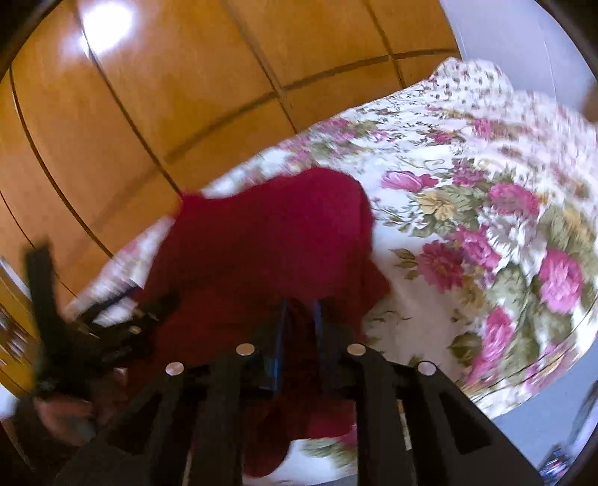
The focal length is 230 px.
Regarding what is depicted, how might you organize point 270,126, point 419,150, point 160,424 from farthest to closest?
point 270,126 > point 419,150 > point 160,424

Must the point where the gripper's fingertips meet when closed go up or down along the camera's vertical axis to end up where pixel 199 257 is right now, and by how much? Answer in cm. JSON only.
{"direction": "up", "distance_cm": 3.1}

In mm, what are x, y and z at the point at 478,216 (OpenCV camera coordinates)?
(154, -29, 150)

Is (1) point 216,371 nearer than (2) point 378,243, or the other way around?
(1) point 216,371

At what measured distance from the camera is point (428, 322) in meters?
0.124

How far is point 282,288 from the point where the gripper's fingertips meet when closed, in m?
0.020

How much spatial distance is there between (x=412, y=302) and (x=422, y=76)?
2.648ft

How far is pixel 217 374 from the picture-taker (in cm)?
6.4

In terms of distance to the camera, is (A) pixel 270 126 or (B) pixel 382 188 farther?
(A) pixel 270 126

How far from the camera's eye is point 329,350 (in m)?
0.078

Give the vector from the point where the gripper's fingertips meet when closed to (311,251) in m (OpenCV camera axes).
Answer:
(0.008, -0.036, 0.024)

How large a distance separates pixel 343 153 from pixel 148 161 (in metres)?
0.533

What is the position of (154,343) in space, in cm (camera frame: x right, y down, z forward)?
(-10.7, 7.0, 13.7)

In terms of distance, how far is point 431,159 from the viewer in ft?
0.789

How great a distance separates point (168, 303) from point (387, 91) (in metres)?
0.762

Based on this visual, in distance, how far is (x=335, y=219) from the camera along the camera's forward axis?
16.8 cm

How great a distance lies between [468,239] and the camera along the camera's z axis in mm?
142

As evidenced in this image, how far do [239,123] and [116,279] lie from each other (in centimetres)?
51.9

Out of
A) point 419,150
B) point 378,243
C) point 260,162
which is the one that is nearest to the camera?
point 378,243

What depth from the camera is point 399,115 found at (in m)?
0.398

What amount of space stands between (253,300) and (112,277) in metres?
0.582

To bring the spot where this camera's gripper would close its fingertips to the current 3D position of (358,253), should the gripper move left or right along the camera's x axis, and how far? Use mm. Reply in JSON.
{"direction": "right", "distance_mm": 41}

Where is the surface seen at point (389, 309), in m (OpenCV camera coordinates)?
(0.061, 0.039, 0.140)

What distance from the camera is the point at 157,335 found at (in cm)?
14.1

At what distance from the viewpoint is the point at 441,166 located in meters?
0.220

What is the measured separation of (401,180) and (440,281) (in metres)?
0.141

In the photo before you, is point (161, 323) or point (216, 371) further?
point (161, 323)
